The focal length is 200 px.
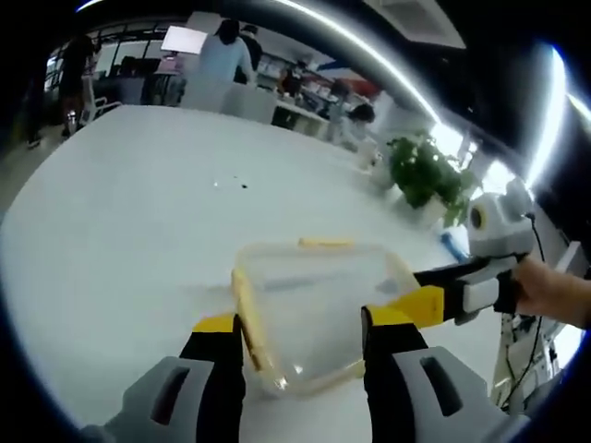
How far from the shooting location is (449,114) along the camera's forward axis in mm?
3378

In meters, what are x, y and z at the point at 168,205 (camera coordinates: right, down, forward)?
(-0.174, -0.022, 0.213)

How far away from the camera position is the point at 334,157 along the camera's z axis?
79.1cm

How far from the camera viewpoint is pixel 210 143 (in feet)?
1.359

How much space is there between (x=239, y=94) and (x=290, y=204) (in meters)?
0.707

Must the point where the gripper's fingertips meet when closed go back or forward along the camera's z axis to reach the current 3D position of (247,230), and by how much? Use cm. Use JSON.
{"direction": "forward", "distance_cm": 12.1}

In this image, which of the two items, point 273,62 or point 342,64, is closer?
point 273,62

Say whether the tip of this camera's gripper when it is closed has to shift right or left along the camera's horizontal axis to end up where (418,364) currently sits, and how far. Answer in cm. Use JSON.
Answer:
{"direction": "right", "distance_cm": 4.4}

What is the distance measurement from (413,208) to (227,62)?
2028mm

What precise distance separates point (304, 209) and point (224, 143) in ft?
0.939

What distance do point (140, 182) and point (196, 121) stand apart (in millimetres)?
423

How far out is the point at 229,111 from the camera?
73.8 cm

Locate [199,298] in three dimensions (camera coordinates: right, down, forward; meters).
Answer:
(-0.092, 0.069, 0.149)

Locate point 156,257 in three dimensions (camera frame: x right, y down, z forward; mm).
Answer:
(-145, 36, 154)

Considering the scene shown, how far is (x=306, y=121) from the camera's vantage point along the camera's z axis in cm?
311.8

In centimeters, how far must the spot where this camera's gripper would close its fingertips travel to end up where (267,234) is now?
14.1

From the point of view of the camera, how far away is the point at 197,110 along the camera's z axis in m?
0.656

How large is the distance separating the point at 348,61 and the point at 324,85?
3.111ft

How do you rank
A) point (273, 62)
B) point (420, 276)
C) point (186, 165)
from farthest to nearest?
point (273, 62), point (186, 165), point (420, 276)

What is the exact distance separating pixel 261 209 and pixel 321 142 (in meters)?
0.795

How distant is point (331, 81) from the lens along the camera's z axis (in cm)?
404.9

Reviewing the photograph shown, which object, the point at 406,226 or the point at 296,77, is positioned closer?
the point at 406,226

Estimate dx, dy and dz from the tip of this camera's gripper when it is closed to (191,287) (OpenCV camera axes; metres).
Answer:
(-0.099, 0.010, 0.029)

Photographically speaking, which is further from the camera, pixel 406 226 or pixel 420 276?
pixel 406 226

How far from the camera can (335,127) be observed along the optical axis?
1.679 metres

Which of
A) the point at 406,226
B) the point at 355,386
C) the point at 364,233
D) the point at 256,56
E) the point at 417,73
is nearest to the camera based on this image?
the point at 355,386

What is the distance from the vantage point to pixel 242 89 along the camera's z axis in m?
0.702
